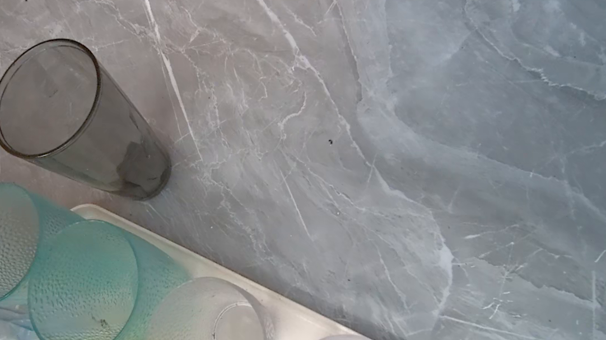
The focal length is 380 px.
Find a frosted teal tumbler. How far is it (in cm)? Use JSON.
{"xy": [104, 277], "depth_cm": 23.2}
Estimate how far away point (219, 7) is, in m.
0.416
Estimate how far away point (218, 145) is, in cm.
37.3
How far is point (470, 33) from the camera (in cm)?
34.5
